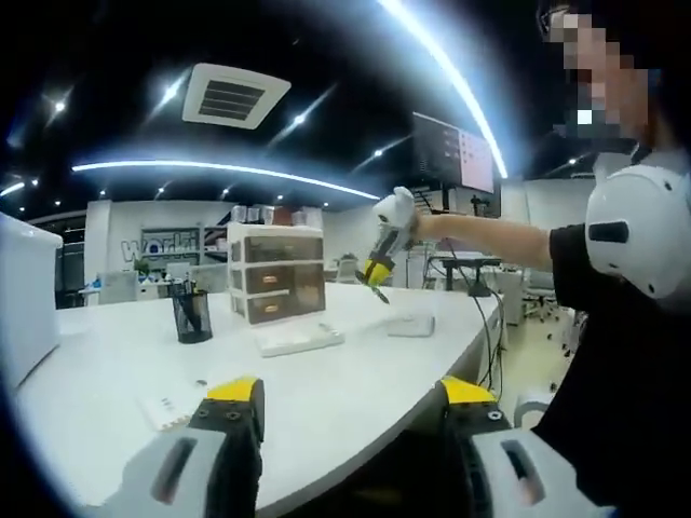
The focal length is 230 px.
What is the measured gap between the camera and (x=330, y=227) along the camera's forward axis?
640.0 centimetres

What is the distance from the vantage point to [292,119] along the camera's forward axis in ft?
8.07

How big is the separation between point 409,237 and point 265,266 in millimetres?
320

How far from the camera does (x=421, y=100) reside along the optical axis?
2.12 meters

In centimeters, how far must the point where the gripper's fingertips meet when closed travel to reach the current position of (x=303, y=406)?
12.4

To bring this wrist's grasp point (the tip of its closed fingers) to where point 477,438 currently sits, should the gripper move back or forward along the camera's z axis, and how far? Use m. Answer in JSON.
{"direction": "back", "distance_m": 0.073}

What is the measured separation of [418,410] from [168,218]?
575.3 cm

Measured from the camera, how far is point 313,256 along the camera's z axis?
1.942ft

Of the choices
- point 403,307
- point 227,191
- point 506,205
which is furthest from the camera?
point 227,191

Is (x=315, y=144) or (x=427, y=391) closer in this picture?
(x=427, y=391)

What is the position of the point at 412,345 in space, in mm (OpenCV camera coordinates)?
(103, 121, 354)

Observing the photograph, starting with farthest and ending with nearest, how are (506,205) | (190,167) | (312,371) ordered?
(506,205), (190,167), (312,371)

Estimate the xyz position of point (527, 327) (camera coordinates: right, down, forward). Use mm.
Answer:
(2258, 699, 2204)

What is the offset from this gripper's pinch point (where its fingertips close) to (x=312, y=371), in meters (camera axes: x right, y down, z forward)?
(-0.048, 0.081, 0.155)

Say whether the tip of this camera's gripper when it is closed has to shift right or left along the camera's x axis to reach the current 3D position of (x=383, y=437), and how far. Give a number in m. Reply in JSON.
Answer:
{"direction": "right", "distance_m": 0.031}

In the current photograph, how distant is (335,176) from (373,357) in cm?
478.9

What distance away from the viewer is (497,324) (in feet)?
1.92

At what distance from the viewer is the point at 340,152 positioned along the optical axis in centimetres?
355.5

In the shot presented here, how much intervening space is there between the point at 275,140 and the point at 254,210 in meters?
2.46

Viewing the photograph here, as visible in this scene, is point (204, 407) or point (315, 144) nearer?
point (204, 407)

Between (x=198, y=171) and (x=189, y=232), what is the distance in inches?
58.72

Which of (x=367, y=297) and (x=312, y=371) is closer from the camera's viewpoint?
(x=312, y=371)

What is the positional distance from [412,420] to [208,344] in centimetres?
36.8

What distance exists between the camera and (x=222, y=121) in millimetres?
1779

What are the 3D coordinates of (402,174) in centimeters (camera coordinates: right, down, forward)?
(112.8, -215.5, 457.5)

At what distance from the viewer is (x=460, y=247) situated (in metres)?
1.04

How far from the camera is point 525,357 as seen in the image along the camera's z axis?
1518 mm
